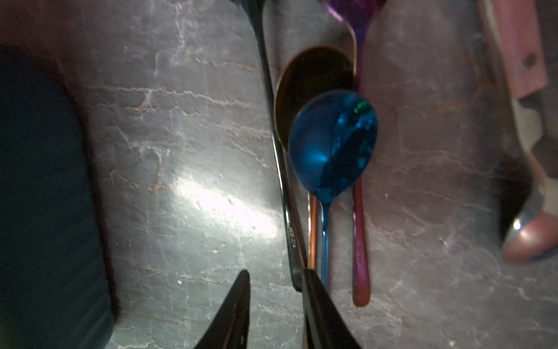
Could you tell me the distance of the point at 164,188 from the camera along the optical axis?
0.129 m

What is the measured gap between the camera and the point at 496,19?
79 mm

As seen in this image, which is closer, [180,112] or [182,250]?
[180,112]

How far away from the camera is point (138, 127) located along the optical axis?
11.8cm

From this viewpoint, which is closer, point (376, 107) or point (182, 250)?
point (376, 107)

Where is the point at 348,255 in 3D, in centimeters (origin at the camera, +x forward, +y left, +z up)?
(12.9, -4.8, -5.2)

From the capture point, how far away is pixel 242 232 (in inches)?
5.21

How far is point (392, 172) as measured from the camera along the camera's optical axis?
0.110 metres

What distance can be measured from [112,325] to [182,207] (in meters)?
0.134

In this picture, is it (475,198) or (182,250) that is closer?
(475,198)

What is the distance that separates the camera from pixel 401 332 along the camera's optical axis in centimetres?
14.3

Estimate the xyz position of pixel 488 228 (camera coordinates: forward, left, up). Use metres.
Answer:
(0.113, -0.124, -0.031)

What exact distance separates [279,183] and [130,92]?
9.9 centimetres

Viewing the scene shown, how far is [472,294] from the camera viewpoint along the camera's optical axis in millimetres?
127

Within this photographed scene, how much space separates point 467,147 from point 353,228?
7.1 cm

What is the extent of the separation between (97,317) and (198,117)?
0.543 feet

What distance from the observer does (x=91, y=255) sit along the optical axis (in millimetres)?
139

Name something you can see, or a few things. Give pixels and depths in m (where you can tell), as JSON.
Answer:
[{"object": "blue spoon", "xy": [332, 142], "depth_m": 0.078}, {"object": "brown bowl", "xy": [311, 76]}, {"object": "black spoon", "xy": [280, 181], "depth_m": 0.118}, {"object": "purple spoon", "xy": [360, 241], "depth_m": 0.122}]
